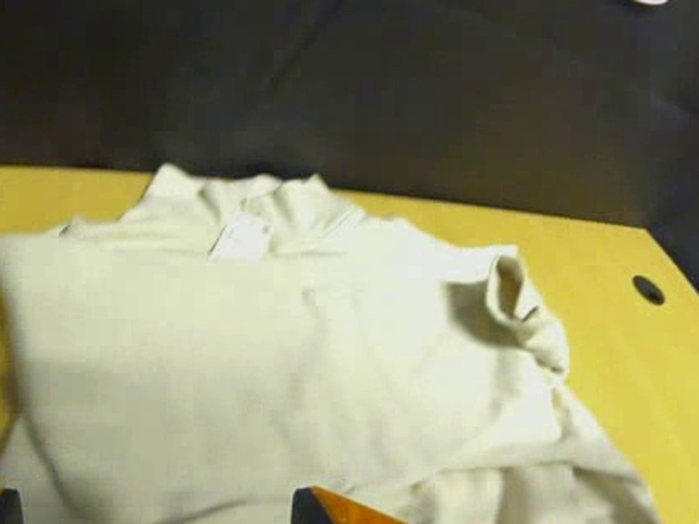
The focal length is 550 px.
Which one is farther, camera-wise: the surface at (157, 163) or the surface at (246, 341)?
surface at (157, 163)

Which one is farther, camera-wise: the surface at (310, 372) or the surface at (550, 51)?
surface at (550, 51)

Which one is farther, camera-wise: the surface at (340, 49) or the surface at (251, 450)?
surface at (340, 49)

Taking depth into account, what's the distance between the surface at (340, 49) and the surface at (246, 341)? Measure in mm. Number only.
246

Determine whether the surface at (88, 237) is positioned at a distance of less than 800 mm from the camera. Reply YES or NO.
YES

